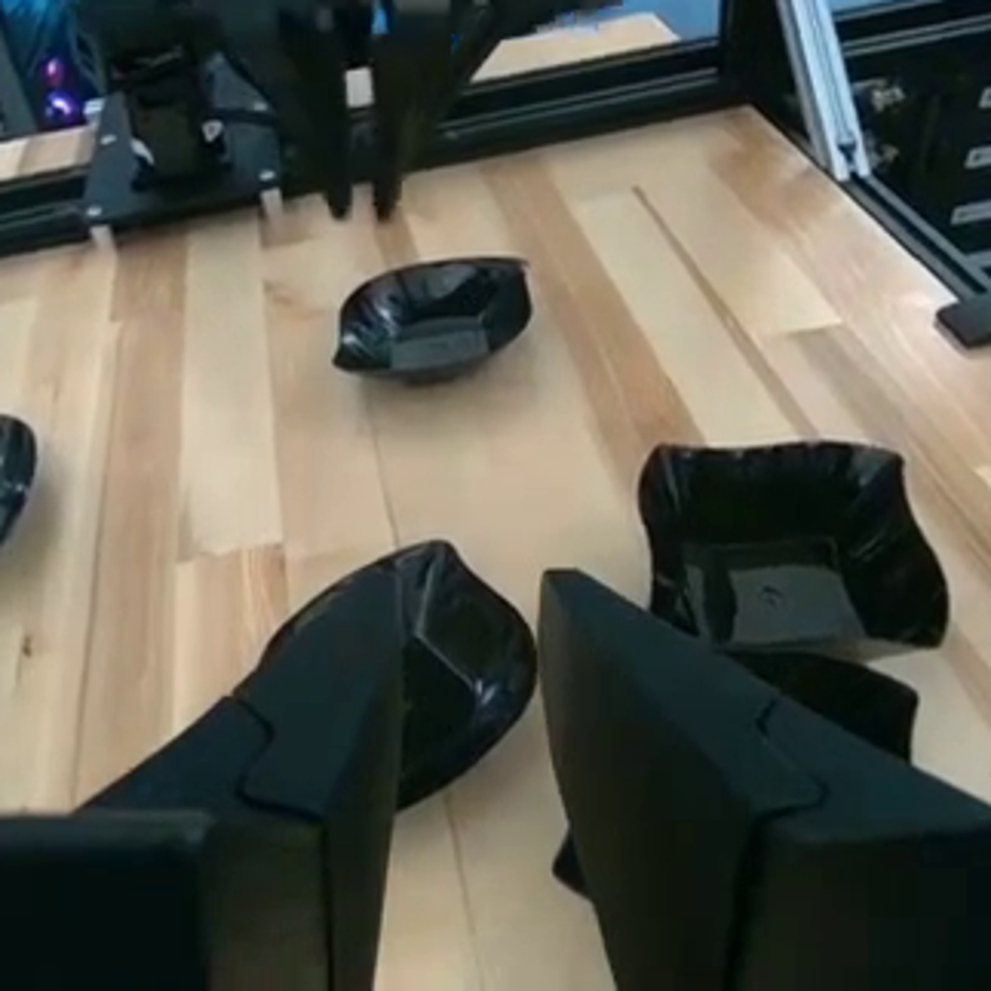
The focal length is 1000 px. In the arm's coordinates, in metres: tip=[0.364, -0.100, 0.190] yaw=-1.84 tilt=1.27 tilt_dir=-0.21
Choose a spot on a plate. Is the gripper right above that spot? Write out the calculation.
Plate: pixel (470, 691)
Going straight down, the gripper lands: below the image
Error right in the image ~ -0.016 m
Error up in the image ~ 0.123 m
Image right, in the arm's axes = (cos(yaw), sin(yaw)) = (cos(-1.84), sin(-1.84)) = (-0.266, -0.964)
Image up, in the arm's axes = (-sin(yaw), cos(yaw)) = (0.964, -0.266)
Move = error right * image right + error up * image up = -0.016 * (-0.266, -0.964) + 0.123 * (0.964, -0.266) = (0.123, -0.017) m
Goal = tip + move = (0.364, -0.100) + (0.123, -0.017) = (0.487, -0.117) m
Length of the move = sqrt(0.123**2 + (-0.017)**2) = 0.124 m
Lined up (within 0.02 m)? 0.124 >= 0.02, so no
